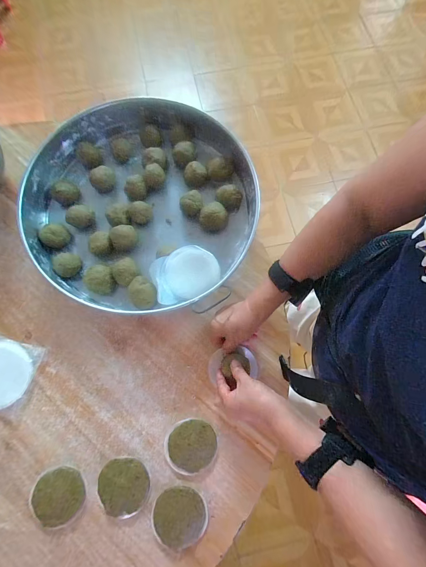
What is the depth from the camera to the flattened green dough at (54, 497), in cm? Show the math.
Edge pixels: (57, 467), (57, 528)
Real size across the line of sight ≈ 10.0 cm
Size in pixels = 528 − 467 = 61 px
Focal length ≈ 260 px
Distance = focal length × real size ÷ size in pixels = 260 × 10.0 ÷ 61 = 42.6 cm
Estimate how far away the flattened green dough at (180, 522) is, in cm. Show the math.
Edge pixels: (179, 485), (179, 551)
Real size across the line of sight ≈ 10.6 cm
Size in pixels = 551 − 485 = 66 px
Distance = focal length × real size ÷ size in pixels = 260 × 10.6 ÷ 66 = 41.8 cm
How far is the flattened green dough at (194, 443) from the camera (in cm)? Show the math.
Edge pixels: (190, 418), (190, 475)
Real size across the line of sight ≈ 9.7 cm
Size in pixels = 475 − 418 = 57 px
Distance = focal length × real size ÷ size in pixels = 260 × 9.7 ÷ 57 = 44.2 cm
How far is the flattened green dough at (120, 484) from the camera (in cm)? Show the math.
Edge pixels: (122, 457), (122, 519)
Real size across the line of sight ≈ 10.2 cm
Size in pixels = 519 − 457 = 62 px
Distance = focal length × real size ÷ size in pixels = 260 × 10.2 ÷ 62 = 42.8 cm
